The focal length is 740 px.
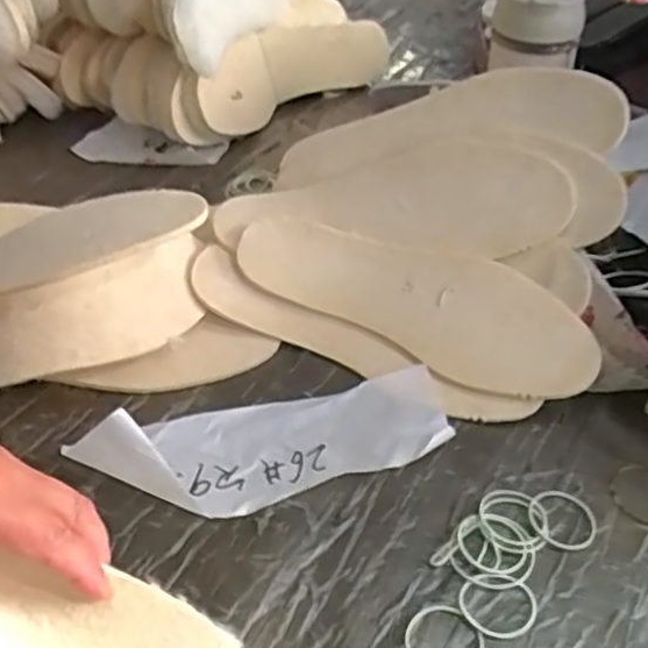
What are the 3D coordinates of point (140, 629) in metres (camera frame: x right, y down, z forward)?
(-0.089, 0.149, 0.360)

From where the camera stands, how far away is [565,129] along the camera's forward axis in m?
0.539

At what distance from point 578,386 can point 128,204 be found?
331 millimetres

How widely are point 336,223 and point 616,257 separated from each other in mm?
217

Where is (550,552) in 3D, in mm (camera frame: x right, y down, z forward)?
(134, 135, 424)

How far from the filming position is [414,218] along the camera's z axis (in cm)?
57.4

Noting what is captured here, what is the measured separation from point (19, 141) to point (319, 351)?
433 millimetres

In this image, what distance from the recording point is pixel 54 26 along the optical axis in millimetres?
789

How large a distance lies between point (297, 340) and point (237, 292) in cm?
5.8

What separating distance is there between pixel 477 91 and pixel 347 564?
37.8 centimetres

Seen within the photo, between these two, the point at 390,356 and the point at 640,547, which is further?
the point at 390,356

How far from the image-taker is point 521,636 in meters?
0.388

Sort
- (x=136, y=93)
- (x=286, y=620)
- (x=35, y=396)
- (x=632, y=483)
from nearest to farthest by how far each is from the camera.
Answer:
(x=286, y=620)
(x=632, y=483)
(x=35, y=396)
(x=136, y=93)

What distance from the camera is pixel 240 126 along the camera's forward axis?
778 mm

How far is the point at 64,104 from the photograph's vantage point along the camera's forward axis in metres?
0.817

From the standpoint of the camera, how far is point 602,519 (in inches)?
17.44

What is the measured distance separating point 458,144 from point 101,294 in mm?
289

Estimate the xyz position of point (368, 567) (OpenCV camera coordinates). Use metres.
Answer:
(0.026, 0.142, 0.425)

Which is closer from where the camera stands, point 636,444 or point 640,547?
point 640,547

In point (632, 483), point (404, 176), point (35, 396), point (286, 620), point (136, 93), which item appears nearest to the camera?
point (286, 620)

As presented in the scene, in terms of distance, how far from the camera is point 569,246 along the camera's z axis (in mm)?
538

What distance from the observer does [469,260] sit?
54.9 cm

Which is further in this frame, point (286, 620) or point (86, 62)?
point (86, 62)
